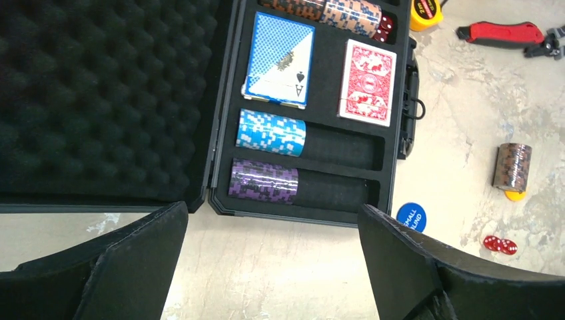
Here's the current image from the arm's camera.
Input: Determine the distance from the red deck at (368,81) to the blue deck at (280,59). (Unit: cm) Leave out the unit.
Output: 10.6
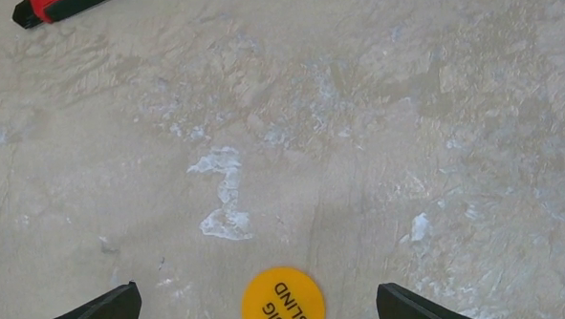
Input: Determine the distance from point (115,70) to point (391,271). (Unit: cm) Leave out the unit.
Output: 21.6
